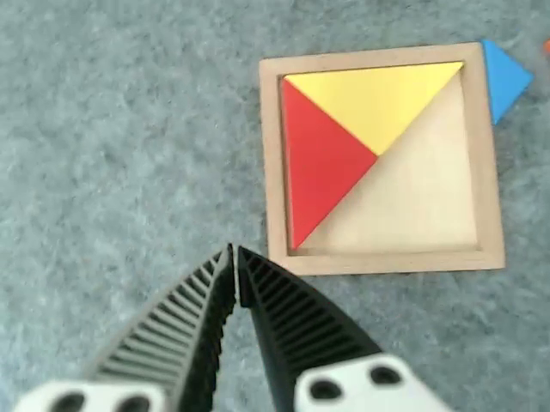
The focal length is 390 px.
### What's the camera-distance offset of the spot at [28, 75] beyond the light blue triangle at [503, 73] in mm? Roughly is fine.
33

### Could you estimate how far the yellow triangle at [374, 93] is from the camera in mm? Roughly is fine.
201

### What distance separates the square wooden tray at [485, 172] from the camera in mm? Roughly is fine.
193

### From where this photo was taken, how far away is the red triangle at [323, 164] in mm? Roughly is fine.
200

### how far away is the spot at [20, 46] from the camera in this shot
Answer in mm. Roughly is fine.
231

### Give the depth of the spot at [333, 285] relative to the camera. Answer in mm. Roughly is fine.
201

